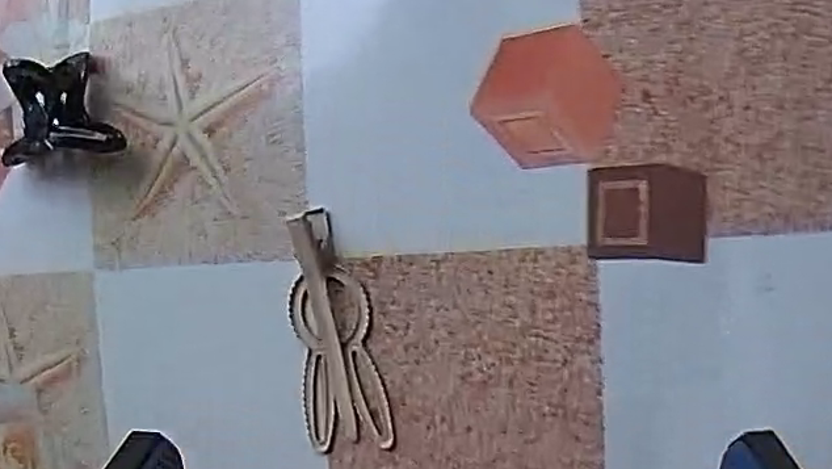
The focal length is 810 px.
To set a sponge in the opposite half of the image from the box located at (546, 97), should the robot put it in the left or right half? -> left
Does the box located at (546, 97) lie within pixel columns width / 2 to width? -> yes
